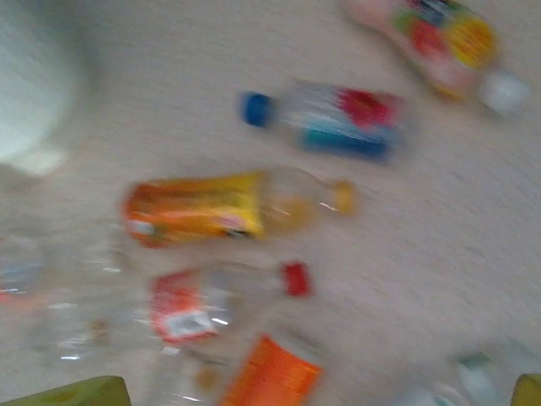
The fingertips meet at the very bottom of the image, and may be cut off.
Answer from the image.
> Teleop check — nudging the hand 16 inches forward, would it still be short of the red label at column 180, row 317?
No.
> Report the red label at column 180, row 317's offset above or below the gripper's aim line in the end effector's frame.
4.6 inches down.
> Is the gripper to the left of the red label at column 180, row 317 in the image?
No.
